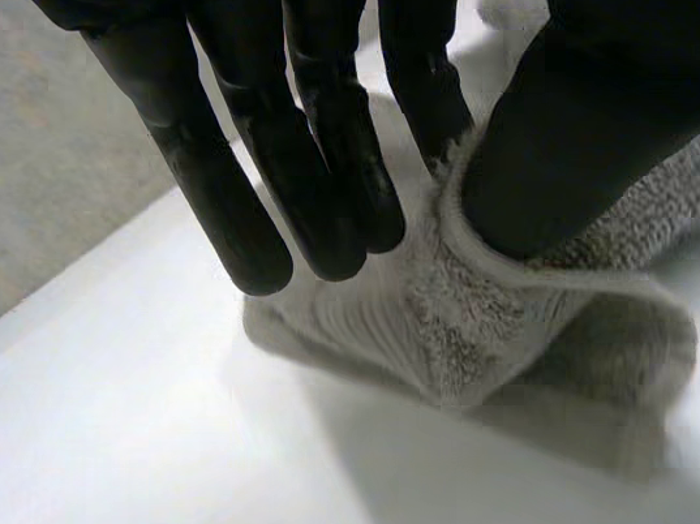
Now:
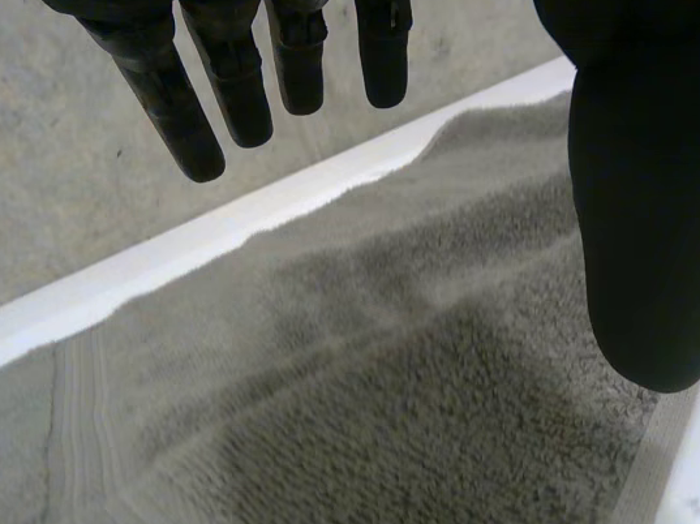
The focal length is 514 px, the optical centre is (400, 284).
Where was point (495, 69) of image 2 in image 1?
out of view
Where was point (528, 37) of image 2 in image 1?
out of view
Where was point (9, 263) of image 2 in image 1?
[73, 222]
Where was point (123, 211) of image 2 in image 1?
[159, 155]
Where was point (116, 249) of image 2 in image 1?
[161, 192]
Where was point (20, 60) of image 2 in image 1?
[32, 24]
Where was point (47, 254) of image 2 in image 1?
[103, 208]
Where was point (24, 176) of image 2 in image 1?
[65, 138]
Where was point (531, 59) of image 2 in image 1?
out of view
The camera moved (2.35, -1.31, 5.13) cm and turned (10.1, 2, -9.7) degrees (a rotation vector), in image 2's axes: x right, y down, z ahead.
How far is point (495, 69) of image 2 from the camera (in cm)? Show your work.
Match in image 1: out of view, so can't triangulate
Estimated depth ~ 71.6 cm
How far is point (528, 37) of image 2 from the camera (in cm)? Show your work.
Match in image 1: out of view, so can't triangulate
Estimated depth ~ 72.1 cm
